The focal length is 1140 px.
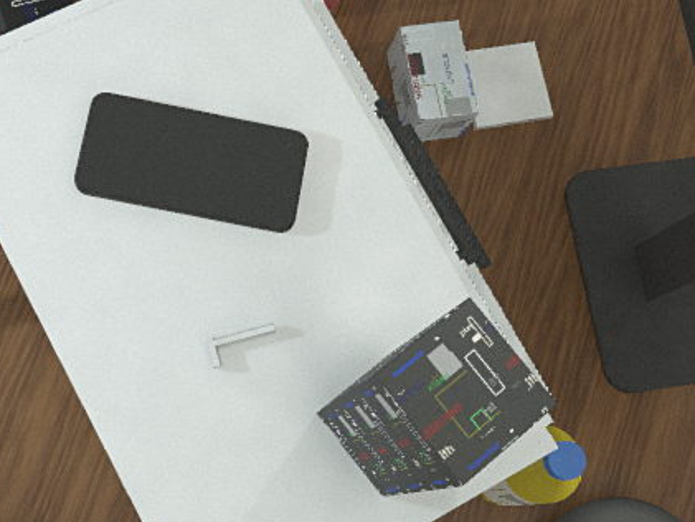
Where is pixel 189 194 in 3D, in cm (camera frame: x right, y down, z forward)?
(-10.8, -4.6, 77.7)

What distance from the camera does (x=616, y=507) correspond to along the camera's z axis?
1.062 m

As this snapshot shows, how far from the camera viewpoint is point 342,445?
0.761m

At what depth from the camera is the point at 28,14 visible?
3.501 feet

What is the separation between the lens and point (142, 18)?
0.809 m

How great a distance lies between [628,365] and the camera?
1.099 m

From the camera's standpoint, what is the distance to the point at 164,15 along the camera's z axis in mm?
812

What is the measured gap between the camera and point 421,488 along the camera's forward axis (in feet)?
2.128

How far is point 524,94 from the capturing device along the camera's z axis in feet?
3.759

